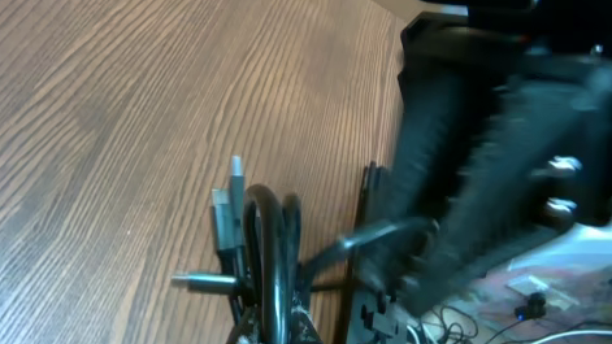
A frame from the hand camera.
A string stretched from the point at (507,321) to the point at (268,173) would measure 147.2 cm.
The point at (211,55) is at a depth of 53.0 cm.
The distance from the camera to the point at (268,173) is 48.4 cm.
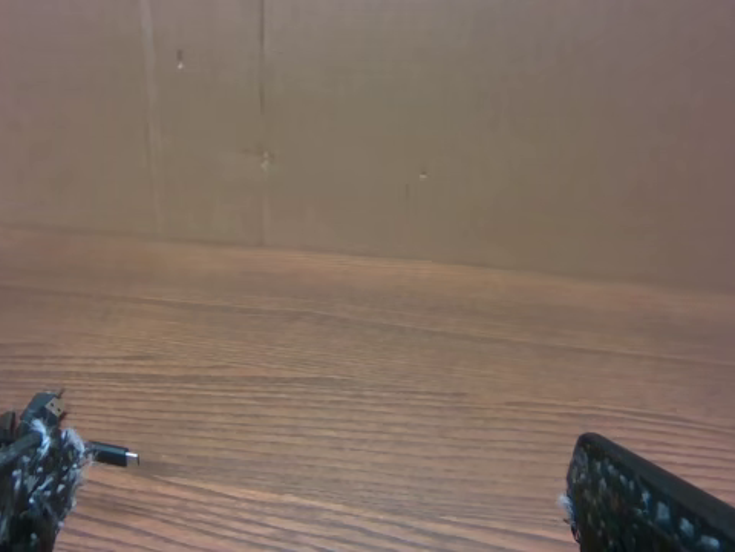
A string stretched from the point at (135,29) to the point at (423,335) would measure 47.3 cm.
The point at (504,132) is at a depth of 57.3 cm.
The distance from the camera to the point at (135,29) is 55.0 cm.
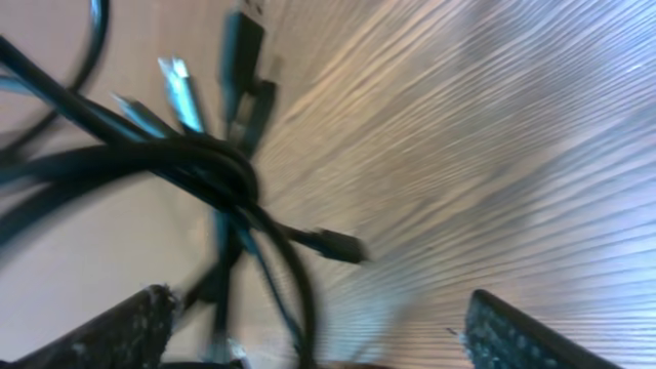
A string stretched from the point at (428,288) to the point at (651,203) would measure 19.1 cm.
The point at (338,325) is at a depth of 48.4 cm.
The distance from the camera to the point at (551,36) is 19.8 cm.
